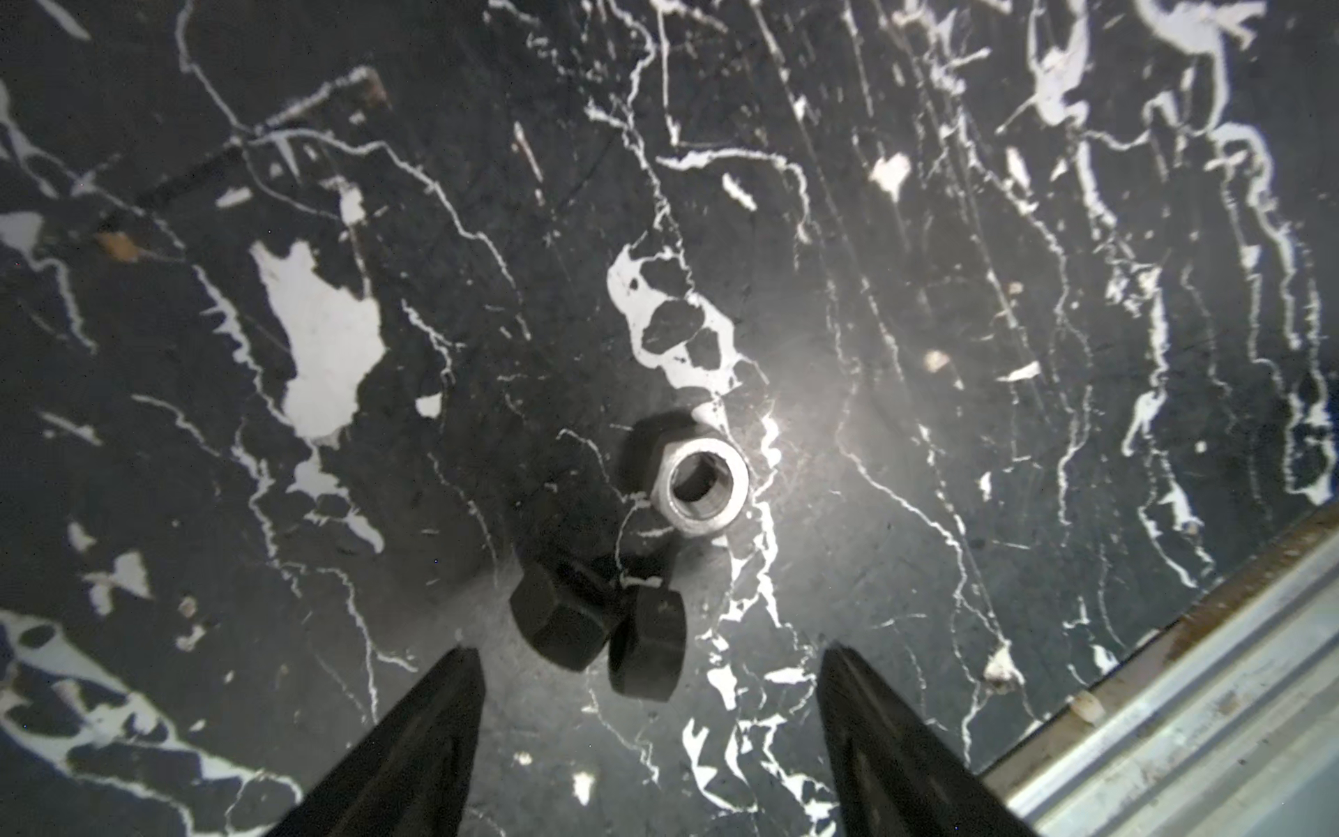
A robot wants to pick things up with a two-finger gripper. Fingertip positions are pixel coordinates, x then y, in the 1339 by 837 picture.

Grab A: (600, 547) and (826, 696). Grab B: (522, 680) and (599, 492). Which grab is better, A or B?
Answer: B

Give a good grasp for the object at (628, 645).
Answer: [[566, 690], [621, 518]]

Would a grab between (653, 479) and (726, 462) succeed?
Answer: No

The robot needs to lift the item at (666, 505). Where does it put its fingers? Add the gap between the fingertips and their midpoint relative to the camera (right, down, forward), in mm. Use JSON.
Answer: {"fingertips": [[590, 392], [778, 543]], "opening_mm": 65, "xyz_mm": [9, 16, 122]}

